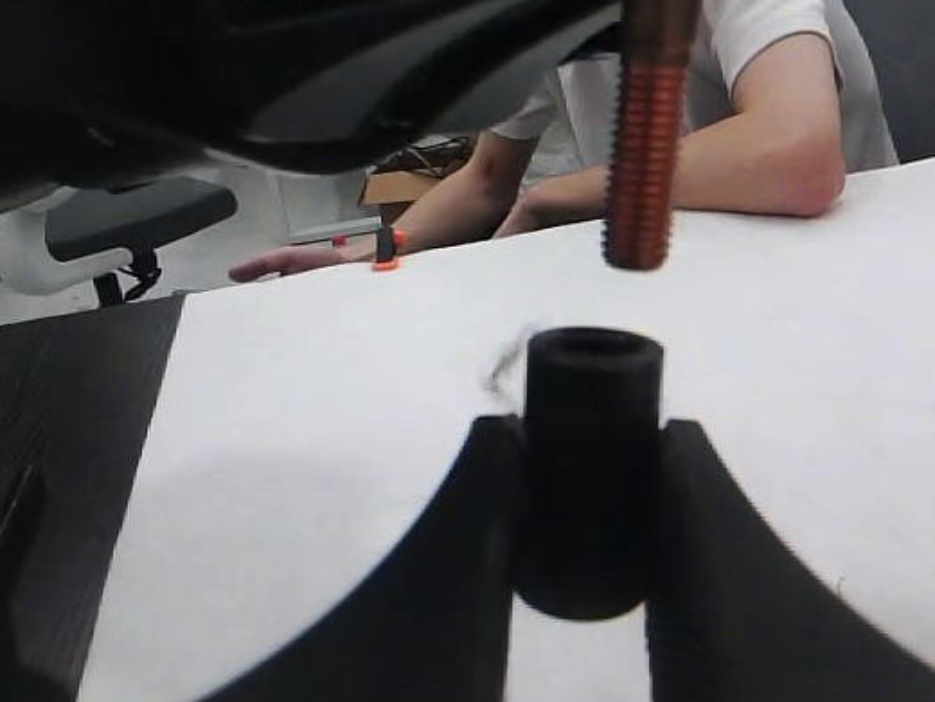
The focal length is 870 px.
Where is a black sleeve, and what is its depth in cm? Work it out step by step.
Location: (590, 405)
Edges: (579, 620), (600, 328)
Apparent span = √((600 − 579)² + (620 − 328)²) = 293 px
Real span ≈ 3.4 cm
Depth = focal length × real span ÷ apparent span = 870 × 3.4 ÷ 293 = 10.1 cm
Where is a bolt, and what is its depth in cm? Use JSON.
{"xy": [644, 150], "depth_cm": 9.9}
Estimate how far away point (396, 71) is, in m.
0.119
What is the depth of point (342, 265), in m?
0.602
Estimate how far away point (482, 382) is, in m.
0.433
